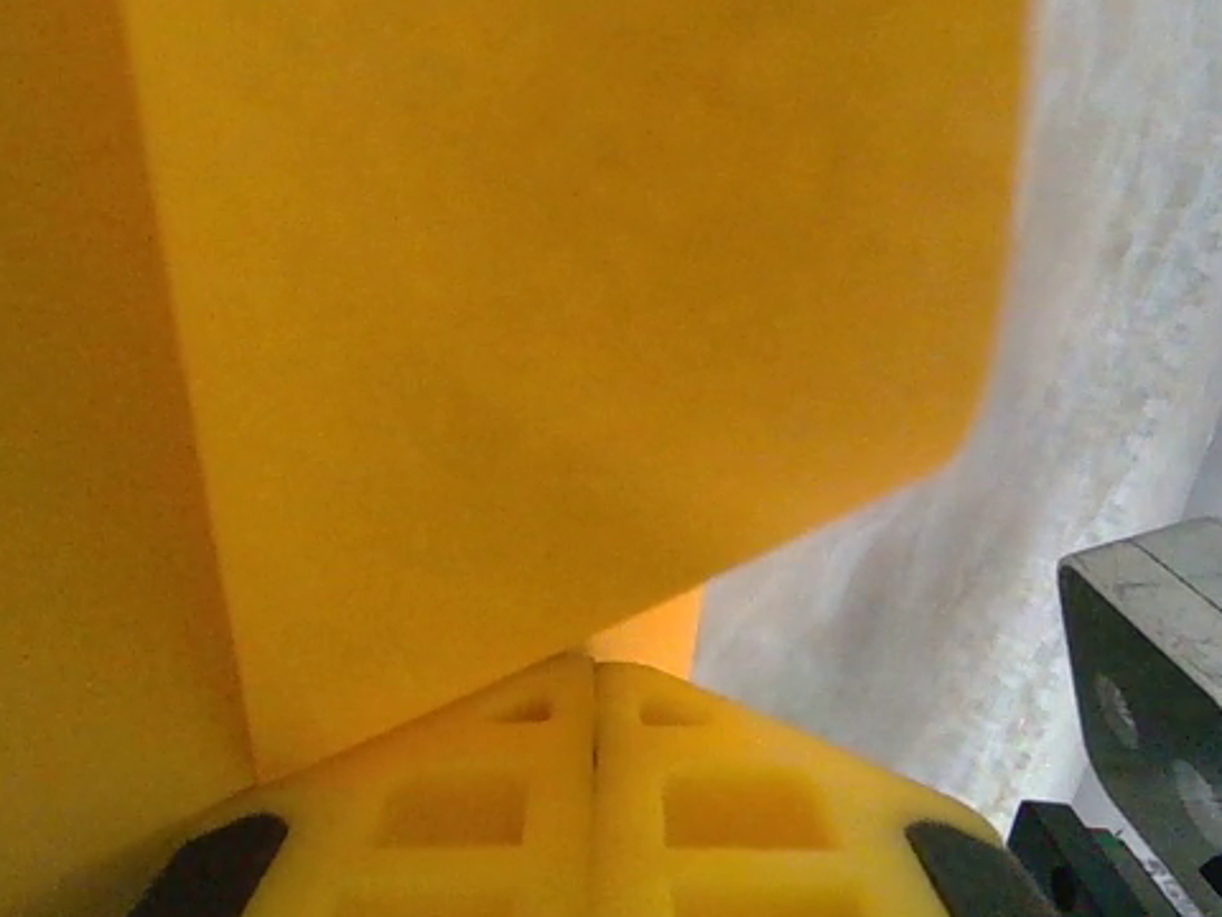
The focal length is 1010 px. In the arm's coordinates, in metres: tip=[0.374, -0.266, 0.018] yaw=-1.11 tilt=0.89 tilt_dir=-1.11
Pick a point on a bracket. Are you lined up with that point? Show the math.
Bracket: pixel (1215, 683)
Spot straight below the gripper: (573, 699)
Offset right in the picture ≈ 0.056 m
Offset up in the picture ≈ -0.011 m
Picture right, in the arm's axes = (cos(yaw), sin(yaw)) = (cos(-1.11), sin(-1.11)) = (0.445, -0.896)
Picture up, in the arm's axes = (-sin(yaw), cos(yaw)) = (0.896, 0.445)
Move = offset right · picture right + offset up · picture up = 0.056 · (0.445, -0.896) + (-0.011) · (0.896, 0.445) = (0.015, -0.055) m
Target = tip + move = (0.374, -0.266) + (0.015, -0.055) = (0.389, -0.321) m
Length of the move = √(0.015² + (-0.055)²) = 0.057 m
Lined up (within 0.02 m)? 0.057 ≥ 0.02, so no
